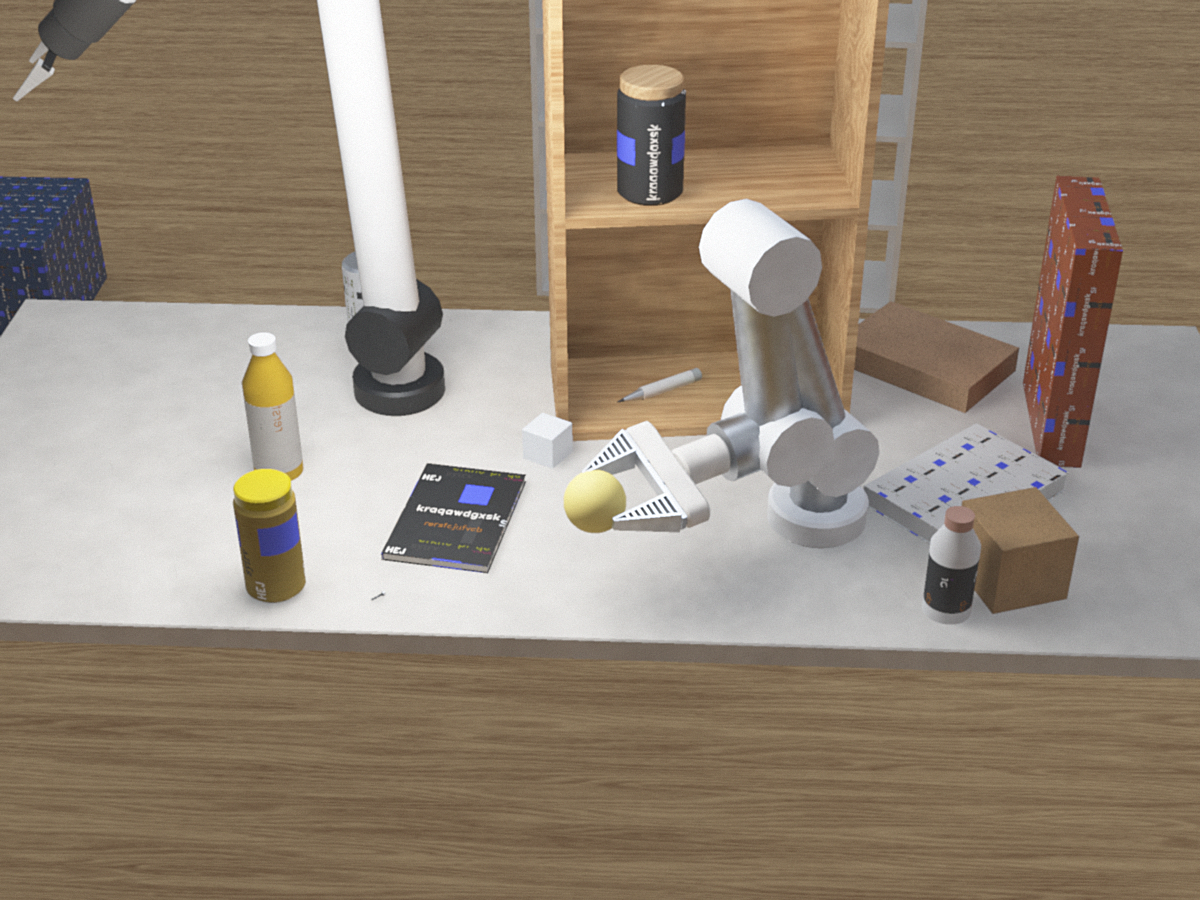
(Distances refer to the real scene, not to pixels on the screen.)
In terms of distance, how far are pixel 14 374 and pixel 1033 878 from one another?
1.636m

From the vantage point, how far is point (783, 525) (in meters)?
1.915

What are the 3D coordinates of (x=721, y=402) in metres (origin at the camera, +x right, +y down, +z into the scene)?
(0.154, -0.060, 2.144)

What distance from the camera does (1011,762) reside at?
2.747m

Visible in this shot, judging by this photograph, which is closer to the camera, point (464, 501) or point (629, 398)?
point (464, 501)

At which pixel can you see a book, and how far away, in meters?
(455,518), 1.945 meters

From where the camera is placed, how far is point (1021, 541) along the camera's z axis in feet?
5.843

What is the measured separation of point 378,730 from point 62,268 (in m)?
1.567

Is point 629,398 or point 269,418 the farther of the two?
point 629,398

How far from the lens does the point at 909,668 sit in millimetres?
1786

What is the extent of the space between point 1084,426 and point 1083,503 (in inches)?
3.72

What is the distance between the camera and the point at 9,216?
379.0 centimetres

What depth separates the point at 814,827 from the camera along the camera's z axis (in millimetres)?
2632

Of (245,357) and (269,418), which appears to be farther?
(245,357)

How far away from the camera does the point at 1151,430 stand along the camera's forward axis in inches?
83.12

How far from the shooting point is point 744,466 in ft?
5.933

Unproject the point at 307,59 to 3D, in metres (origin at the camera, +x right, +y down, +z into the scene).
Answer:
(-0.914, -1.220, 5.289)

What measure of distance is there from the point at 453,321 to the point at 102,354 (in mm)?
472
